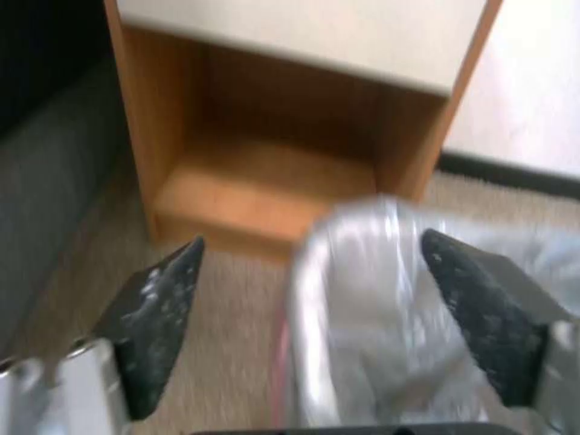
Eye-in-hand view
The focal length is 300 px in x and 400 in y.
camera to the surface at (x=2, y=201) distance pls
Round it. 36 cm
camera to the surface at (x=535, y=99) distance pls
Round it. 64 cm
camera to the surface at (x=225, y=368) distance pls
Round it. 42 cm
camera to the surface at (x=167, y=132) distance pls
Round it. 46 cm
camera to the surface at (x=164, y=173) distance pls
Round it. 47 cm
camera to the surface at (x=189, y=26) distance pls
Round it. 32 cm
